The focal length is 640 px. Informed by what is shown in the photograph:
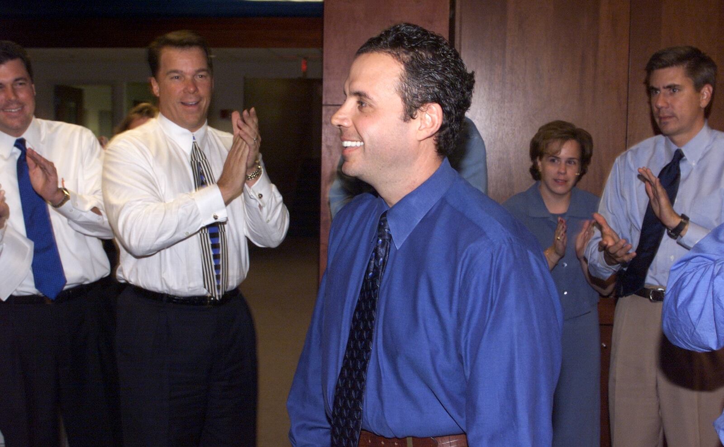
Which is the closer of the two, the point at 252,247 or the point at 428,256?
the point at 428,256

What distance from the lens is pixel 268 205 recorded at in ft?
8.82

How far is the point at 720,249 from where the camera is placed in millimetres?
1530

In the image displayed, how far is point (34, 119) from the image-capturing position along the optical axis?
118 inches

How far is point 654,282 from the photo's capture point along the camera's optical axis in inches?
112

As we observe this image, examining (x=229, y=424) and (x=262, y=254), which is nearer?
(x=229, y=424)

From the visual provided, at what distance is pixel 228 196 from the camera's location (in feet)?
8.23

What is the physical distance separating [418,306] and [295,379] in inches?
20.8

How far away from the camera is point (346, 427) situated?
1461mm

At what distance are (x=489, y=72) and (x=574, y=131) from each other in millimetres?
602

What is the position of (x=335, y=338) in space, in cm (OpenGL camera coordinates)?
(-7, -28, -158)

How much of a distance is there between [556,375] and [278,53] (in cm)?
1157

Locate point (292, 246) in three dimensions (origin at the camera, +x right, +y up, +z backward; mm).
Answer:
(-1359, -444, -12422)

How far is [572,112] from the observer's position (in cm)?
354

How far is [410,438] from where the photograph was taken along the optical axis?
1.39 metres

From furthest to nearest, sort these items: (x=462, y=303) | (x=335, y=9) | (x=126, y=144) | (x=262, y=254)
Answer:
(x=262, y=254) > (x=335, y=9) > (x=126, y=144) > (x=462, y=303)

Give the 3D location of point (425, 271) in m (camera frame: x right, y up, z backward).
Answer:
(0.14, -0.10, -1.39)

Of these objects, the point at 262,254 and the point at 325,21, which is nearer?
the point at 325,21

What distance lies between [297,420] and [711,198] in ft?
6.87

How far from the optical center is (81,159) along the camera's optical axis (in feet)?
9.86

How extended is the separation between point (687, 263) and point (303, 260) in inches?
376

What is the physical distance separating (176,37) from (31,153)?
782 millimetres

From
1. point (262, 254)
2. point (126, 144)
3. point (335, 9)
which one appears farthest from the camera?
point (262, 254)
